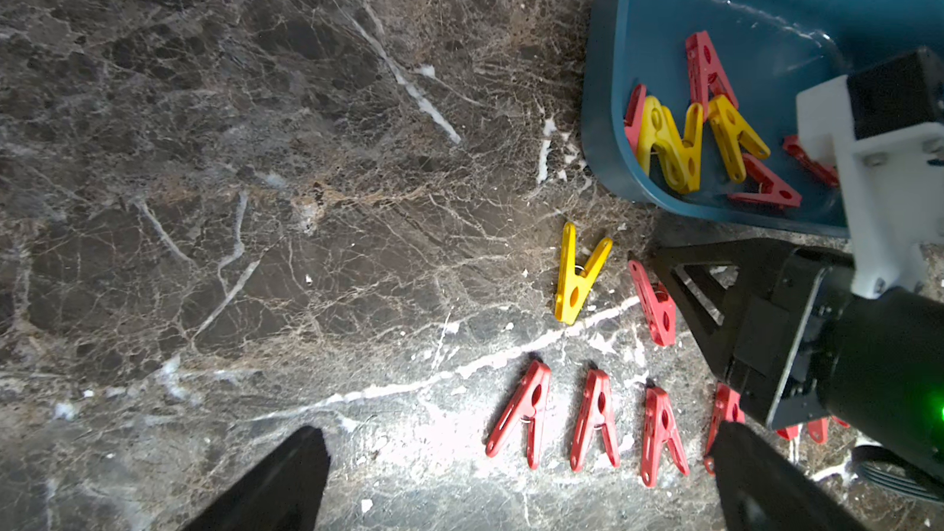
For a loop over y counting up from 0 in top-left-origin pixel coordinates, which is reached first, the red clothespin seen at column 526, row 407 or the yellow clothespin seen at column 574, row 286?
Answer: The yellow clothespin.
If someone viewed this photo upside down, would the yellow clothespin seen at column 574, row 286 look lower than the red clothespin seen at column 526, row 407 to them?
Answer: Yes.
